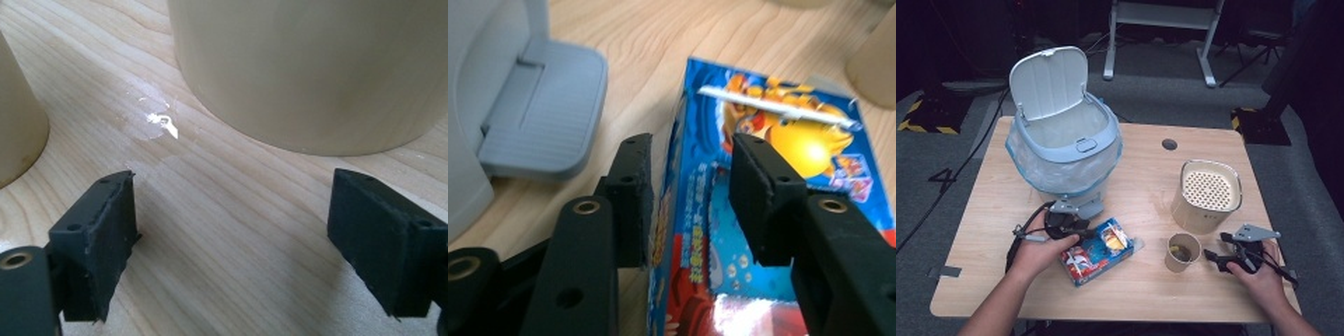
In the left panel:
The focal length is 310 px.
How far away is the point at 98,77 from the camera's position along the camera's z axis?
0.140 metres

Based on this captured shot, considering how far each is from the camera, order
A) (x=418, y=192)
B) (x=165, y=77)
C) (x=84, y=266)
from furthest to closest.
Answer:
(x=165, y=77) → (x=418, y=192) → (x=84, y=266)

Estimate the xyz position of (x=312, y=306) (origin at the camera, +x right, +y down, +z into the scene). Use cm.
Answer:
(2.7, 4.3, 9.6)

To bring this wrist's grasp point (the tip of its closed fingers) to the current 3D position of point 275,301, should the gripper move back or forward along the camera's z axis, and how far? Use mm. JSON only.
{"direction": "back", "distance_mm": 17}

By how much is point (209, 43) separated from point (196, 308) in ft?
0.287

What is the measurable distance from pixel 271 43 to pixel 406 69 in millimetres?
38

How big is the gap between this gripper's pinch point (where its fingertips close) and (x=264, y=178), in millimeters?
14

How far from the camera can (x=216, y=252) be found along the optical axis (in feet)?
0.336

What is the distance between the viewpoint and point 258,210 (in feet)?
0.363

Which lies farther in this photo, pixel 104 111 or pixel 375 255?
pixel 104 111

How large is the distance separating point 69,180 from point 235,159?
65 mm

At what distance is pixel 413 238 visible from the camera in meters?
0.063

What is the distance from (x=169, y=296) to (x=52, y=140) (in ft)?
0.260

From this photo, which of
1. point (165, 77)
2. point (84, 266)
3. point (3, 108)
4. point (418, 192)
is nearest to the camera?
point (84, 266)

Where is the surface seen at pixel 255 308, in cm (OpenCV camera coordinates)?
(1.0, 4.3, 9.4)

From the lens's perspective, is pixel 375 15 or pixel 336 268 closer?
pixel 375 15

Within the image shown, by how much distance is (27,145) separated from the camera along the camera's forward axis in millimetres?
110

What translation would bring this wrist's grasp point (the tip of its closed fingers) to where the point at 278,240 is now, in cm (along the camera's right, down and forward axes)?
(1.6, 1.8, -0.7)

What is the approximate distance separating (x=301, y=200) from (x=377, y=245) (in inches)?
1.69

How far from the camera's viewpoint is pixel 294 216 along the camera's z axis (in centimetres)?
11.0

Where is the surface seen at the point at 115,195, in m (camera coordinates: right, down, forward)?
(-0.027, 0.007, 0.074)

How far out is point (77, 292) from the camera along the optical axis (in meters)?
0.060

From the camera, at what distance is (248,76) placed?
0.103 m

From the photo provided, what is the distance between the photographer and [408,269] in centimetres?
6.4

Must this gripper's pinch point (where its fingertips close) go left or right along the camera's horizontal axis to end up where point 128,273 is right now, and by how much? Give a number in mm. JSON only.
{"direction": "left", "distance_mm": 34}

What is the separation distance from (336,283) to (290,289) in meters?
0.015

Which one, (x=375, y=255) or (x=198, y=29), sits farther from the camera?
(x=198, y=29)
